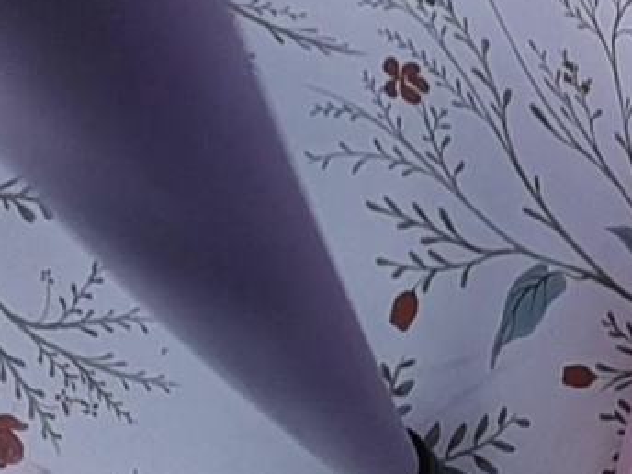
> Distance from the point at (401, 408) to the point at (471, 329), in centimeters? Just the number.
2.7
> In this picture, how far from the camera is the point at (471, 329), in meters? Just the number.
0.148
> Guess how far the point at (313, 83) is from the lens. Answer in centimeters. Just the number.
16.1
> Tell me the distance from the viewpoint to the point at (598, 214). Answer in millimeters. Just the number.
166
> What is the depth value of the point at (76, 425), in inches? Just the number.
4.9
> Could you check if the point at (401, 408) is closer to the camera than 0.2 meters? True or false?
true
